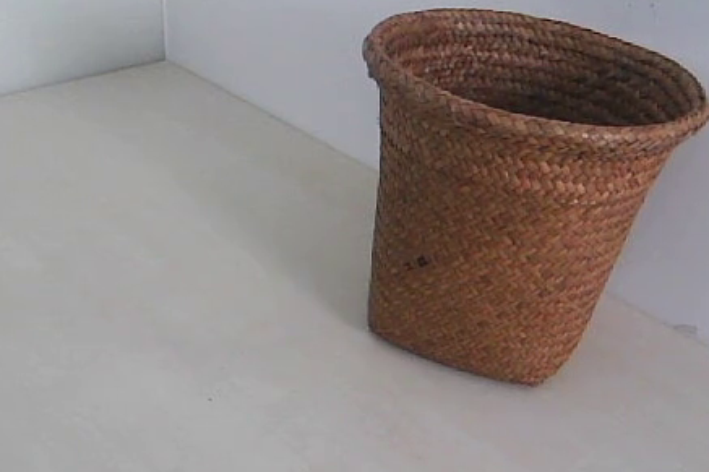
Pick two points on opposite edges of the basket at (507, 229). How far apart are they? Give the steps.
Real size ≈ 30.8 cm
Edges: (442, 364), (556, 21)
Apparent size = sqrt((556 - 442)^2 + (364 - 21)^2) = 361 px
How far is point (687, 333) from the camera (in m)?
0.745
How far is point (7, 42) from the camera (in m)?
0.973
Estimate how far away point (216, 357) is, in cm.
65.7
